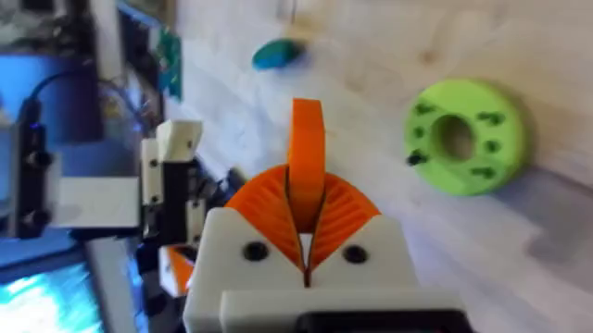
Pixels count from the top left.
Q1. Can the hand, opened 2 cm, get around the holder? Answer yes or no.
A1. no

Q2. Checking: how far is the holder from my camera right now, in centimeters? Digits only.
A2. 35.5

Q3. For a 5 cm opening, is the vegetable narrow enough? Answer yes or no.
A3. yes

Q4. What is the distance between the camera and the small orange ribbed plastic wedge, in centimeters? Digits only.
A4. 16.0

Q5. camera to the vegetable distance pls
In centimeters, please. Digits only.
A5. 40.3

